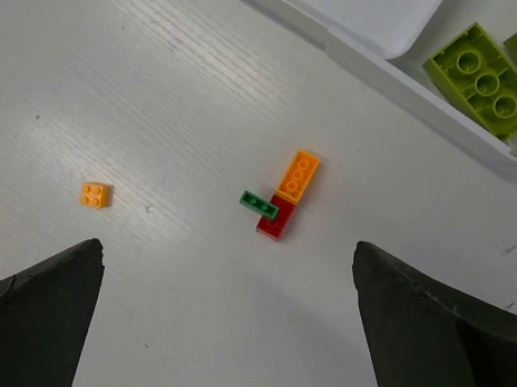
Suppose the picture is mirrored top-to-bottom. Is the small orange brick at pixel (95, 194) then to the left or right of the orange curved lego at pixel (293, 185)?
left
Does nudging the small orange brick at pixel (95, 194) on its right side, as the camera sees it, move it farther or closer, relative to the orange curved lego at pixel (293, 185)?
farther
